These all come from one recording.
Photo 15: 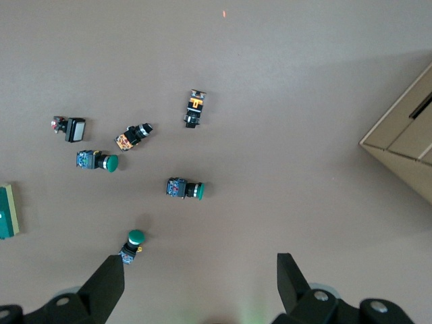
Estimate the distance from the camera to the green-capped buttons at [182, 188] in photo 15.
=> 0.562m.
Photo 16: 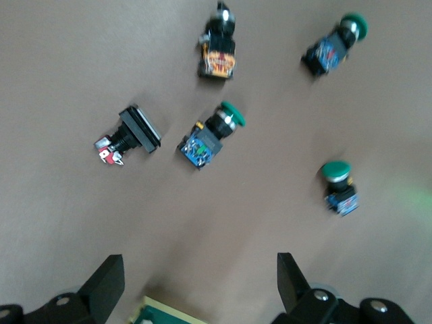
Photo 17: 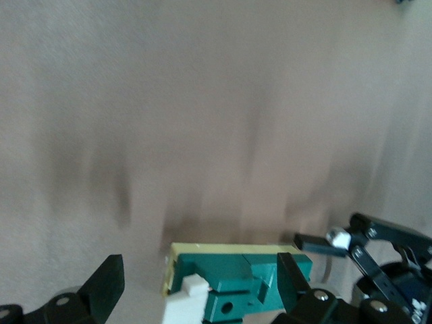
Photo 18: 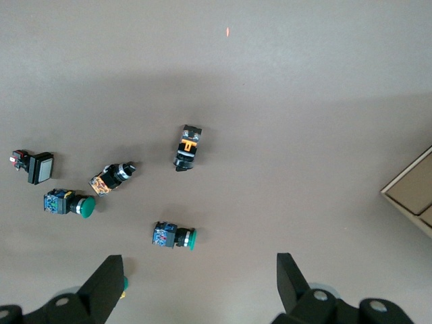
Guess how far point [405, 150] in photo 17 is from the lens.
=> I'd estimate 0.288m.
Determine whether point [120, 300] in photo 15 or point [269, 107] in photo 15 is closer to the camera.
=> Should be point [269, 107] in photo 15.
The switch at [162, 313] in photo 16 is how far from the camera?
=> The depth is 0.330m.
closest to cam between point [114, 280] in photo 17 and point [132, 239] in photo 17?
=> Should be point [114, 280] in photo 17.
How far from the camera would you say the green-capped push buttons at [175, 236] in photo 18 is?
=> 0.482m, roughly.
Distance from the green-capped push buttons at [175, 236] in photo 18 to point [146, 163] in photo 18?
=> It's about 0.146m.
